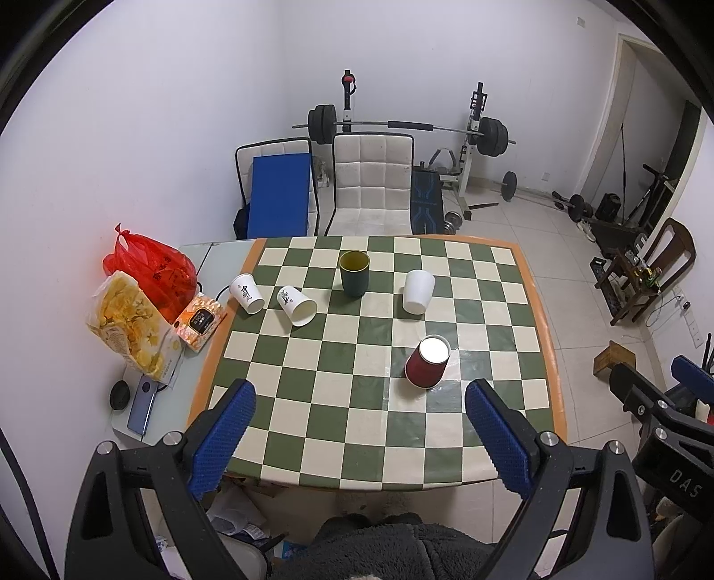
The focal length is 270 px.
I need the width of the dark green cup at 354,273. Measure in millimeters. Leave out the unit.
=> 66
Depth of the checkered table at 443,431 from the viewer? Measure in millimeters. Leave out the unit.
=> 501
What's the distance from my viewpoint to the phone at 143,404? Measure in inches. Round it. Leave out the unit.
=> 20
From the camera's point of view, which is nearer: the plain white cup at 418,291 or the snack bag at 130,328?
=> snack bag
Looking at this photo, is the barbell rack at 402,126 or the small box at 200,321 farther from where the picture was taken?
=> barbell rack
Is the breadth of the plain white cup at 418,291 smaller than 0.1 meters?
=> yes
